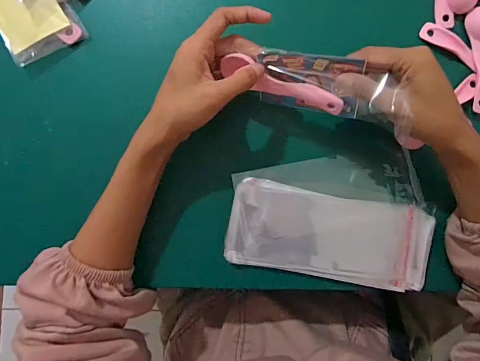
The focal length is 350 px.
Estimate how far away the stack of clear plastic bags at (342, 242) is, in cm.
34.7
